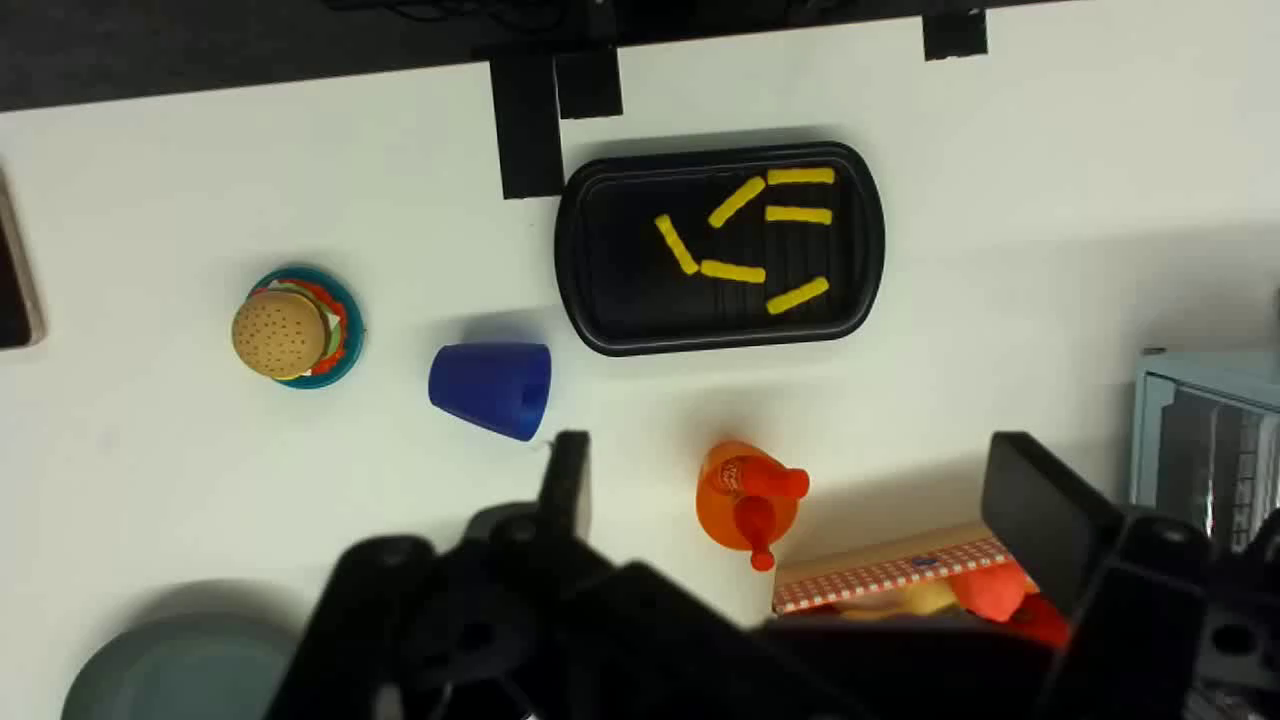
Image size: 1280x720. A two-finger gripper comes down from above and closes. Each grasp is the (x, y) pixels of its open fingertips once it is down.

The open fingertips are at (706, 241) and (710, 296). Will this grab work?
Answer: Yes

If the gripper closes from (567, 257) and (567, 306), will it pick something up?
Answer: No

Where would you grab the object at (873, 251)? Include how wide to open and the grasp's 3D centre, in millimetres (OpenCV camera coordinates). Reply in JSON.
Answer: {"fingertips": [[717, 245], [719, 294]], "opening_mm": 40, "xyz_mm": [62, -74, 598]}

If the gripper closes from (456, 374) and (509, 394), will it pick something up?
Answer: No

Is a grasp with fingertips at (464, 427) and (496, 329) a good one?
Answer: Yes

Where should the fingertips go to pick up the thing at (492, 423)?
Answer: [[427, 366], [538, 401]]

